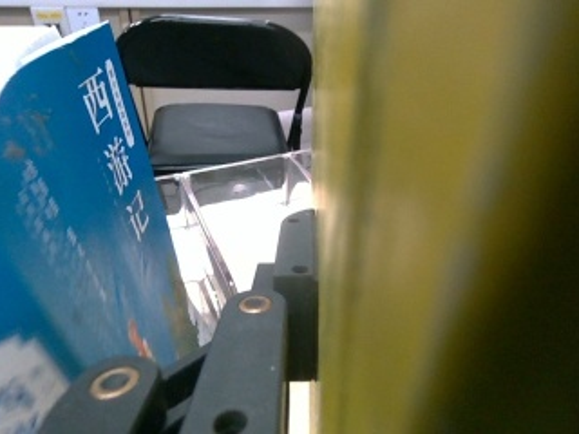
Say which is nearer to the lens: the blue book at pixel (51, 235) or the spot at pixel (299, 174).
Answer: the blue book at pixel (51, 235)
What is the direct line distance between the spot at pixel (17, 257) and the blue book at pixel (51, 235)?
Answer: 0.023 m
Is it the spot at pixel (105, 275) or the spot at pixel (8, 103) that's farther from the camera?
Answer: the spot at pixel (105, 275)
